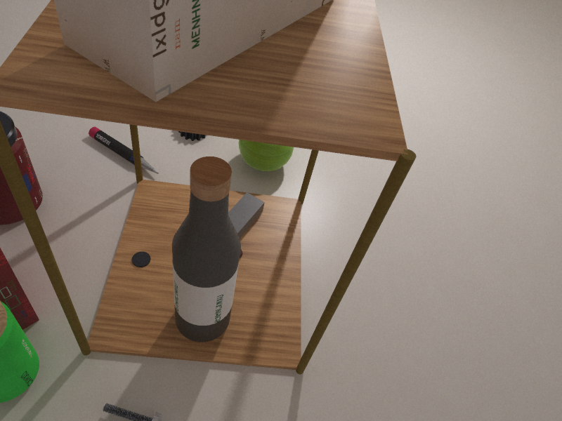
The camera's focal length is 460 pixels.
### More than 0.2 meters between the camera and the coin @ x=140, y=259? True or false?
True.

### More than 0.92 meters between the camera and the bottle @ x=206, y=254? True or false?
False.

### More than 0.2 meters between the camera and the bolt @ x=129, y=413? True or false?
True.

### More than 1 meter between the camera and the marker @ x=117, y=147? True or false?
False.

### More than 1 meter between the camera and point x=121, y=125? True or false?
False.

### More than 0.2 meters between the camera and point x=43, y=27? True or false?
True.

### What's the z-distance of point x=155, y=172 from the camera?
Roughly 0.630 meters.

